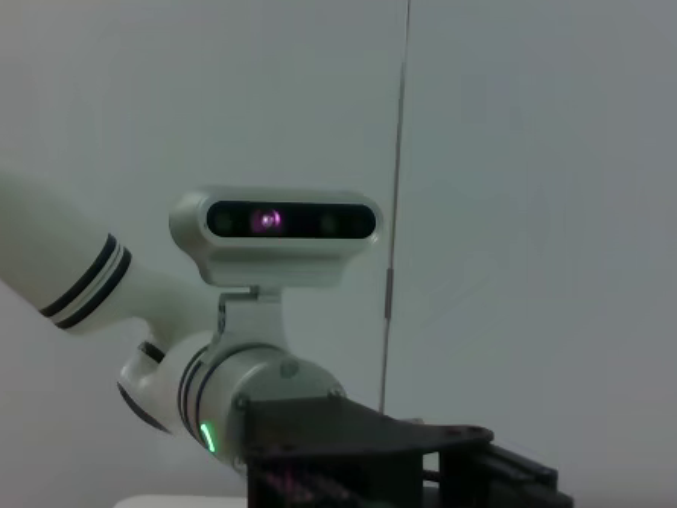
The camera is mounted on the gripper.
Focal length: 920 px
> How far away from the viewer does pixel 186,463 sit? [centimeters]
About 76.1 centimeters from the camera.
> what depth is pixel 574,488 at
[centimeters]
Close to 78.4 centimeters.
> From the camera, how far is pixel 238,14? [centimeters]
About 70.4 centimeters from the camera.
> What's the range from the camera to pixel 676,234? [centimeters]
It's roughly 75.2 centimeters from the lens.
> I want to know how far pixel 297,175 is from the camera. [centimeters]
72.6 centimeters, roughly.
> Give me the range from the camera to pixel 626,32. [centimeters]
About 72.3 centimeters.
